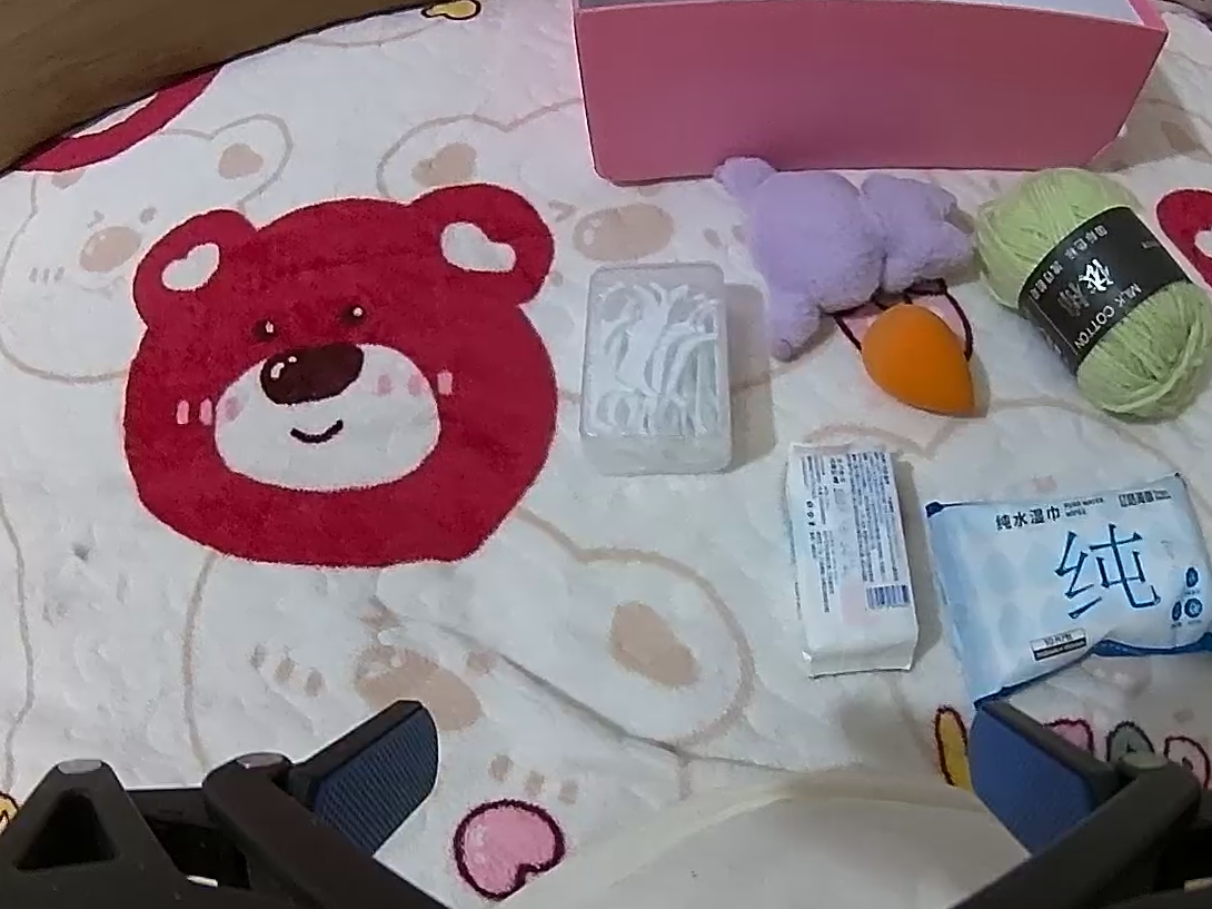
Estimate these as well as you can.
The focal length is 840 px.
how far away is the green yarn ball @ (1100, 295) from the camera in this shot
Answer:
The camera is 31.3 cm from the green yarn ball @ (1100, 295).
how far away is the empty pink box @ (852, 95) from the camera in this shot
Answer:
The camera is 35.1 cm from the empty pink box @ (852, 95).
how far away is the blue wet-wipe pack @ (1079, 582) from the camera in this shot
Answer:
The camera is 30.3 cm from the blue wet-wipe pack @ (1079, 582).
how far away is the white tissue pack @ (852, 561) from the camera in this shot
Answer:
The camera is 30.9 cm from the white tissue pack @ (852, 561).
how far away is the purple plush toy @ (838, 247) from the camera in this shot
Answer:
The camera is 35.0 cm from the purple plush toy @ (838, 247).
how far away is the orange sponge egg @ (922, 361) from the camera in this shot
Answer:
The camera is 33.3 cm from the orange sponge egg @ (922, 361).
